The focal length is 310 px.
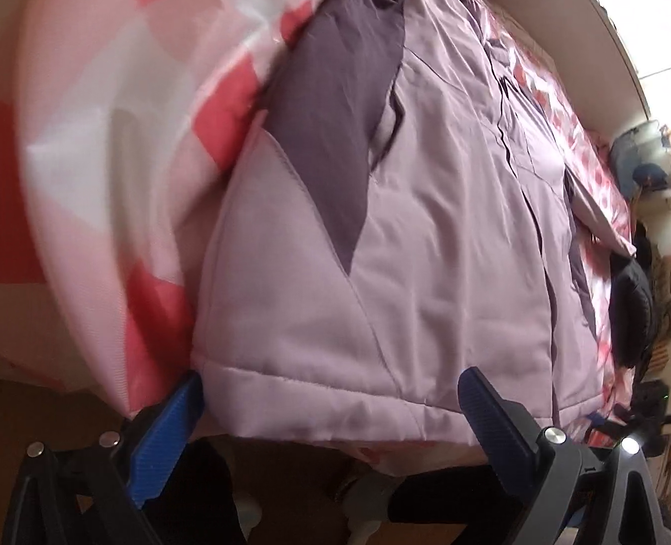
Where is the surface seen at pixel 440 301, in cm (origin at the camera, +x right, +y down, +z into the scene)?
(5.0, 1.3, 14.1)

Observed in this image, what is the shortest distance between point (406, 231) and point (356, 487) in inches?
19.48

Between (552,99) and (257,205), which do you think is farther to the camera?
(552,99)

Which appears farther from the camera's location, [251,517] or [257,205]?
[251,517]

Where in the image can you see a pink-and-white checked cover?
(80,152)

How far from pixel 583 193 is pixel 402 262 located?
55.4cm

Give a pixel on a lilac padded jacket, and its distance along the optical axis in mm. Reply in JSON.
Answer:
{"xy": [432, 252], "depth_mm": 147}

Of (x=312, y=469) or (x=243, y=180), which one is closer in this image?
(x=243, y=180)

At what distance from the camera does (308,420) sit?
0.095 metres

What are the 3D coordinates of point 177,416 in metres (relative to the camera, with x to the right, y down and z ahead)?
(-0.047, 0.042, 0.076)

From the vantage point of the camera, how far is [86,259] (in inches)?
3.13

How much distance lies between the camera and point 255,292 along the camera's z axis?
0.318ft

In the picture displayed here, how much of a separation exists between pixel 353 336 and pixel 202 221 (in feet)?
0.241

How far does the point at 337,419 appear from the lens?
10.0cm

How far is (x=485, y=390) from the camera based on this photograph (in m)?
0.087

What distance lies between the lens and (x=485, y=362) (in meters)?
0.154

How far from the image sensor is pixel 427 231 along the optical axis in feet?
0.491

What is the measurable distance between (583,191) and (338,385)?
1.995ft

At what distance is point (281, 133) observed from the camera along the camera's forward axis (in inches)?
4.33
